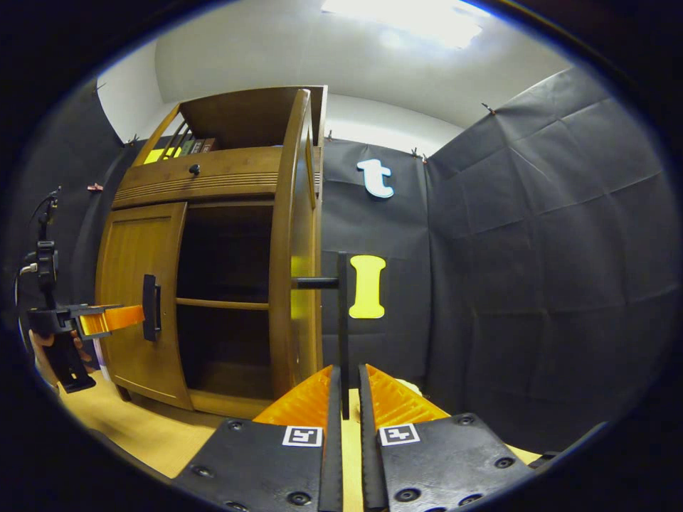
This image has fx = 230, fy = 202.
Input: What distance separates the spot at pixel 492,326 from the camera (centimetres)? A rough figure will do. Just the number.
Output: 70
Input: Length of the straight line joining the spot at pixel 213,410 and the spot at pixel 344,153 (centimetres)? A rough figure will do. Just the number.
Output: 142
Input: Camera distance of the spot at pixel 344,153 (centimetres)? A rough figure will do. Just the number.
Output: 122
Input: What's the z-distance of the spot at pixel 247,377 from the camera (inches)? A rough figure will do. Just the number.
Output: 22
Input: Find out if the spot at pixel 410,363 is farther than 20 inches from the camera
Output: yes
